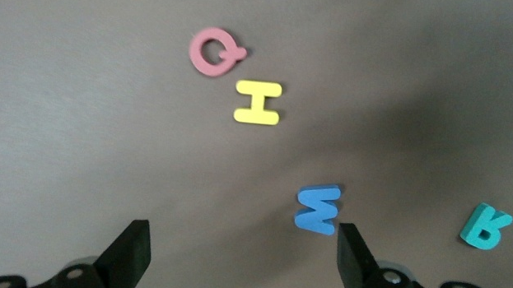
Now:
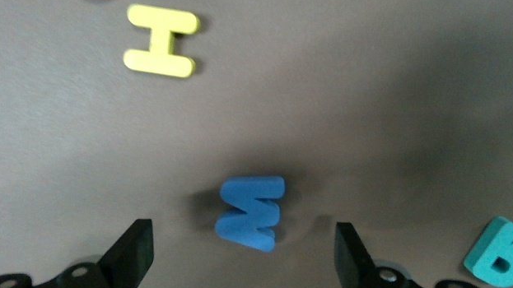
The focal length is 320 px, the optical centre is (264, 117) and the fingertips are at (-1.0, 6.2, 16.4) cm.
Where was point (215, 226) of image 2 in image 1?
[295, 220]
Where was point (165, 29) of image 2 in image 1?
[260, 95]
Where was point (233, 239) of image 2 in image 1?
[307, 228]
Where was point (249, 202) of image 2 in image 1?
[317, 203]
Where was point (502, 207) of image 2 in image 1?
[483, 196]
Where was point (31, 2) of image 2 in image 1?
[171, 81]
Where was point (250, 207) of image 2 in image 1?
[318, 206]
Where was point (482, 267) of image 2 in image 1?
[472, 236]
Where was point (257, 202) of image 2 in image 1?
[322, 203]
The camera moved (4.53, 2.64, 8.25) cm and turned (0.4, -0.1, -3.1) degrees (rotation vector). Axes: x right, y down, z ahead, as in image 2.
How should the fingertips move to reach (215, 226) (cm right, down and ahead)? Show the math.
Match in image 1: (295, 220)
Lens distortion: small
Corrected for the turn = (295, 220) rotated by (-0.4, 0.1, 3.1) degrees = (290, 224)
Shift in x = 290 - 215 = 75 px
Pixels from centre = 290 - 264 = 26 px
Depth = (focal length * move right - pixels from centre * move ahead) / shift = (320 * 4.53 - 26 * 8.25) / 75 = (1449.6 - 214.5) / 75 = 1235.1 / 75 = 16.5 cm
Right of the camera = (x - centre x) * depth / focal length = (215 - 264) * 16.5 / 320 = -2.5 cm
Down from the camera = (y - centre y) * depth / focal length = (226 - 117) * 16.5 / 320 = 5.6 cm
Offset = (right, down, depth) - fingertips = (-2.5, 5.6, 16.5) - (-1.0, 6.2, 16.4) = (-1.5, -0.6, 0.1) cm
Between the fingers? yes
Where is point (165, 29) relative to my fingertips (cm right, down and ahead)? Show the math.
Match in image 1: (260, 95)
Lens distortion: small
Corrected for the turn = (260, 95) rotated by (-0.4, 0.1, 3.1) degrees = (262, 97)
Shift in x = 262 - 165 = 97 px
Pixels from centre = 262 - 264 = -2 px
Depth = (focal length * move right - pixels from centre * move ahead) / shift = (320 * 4.53 - (-2) * 8.25) / 97 = (1449.6 - (-16.5)) / 97 = 1466.1 / 97 = 15.1 cm
Right of the camera = (x - centre x) * depth / focal length = (165 - 264) * 15.1 / 320 = -4.7 cm
Down from the camera = (y - centre y) * depth / focal length = (29 - 117) * 15.1 / 320 = -4.2 cm
Offset = (right, down, depth) - fingertips = (-4.7, -4.2, 15.1) - (-1.0, 6.2, 16.4) = (-3.7, -10.4, -1.3) cm
Between the fingers? no
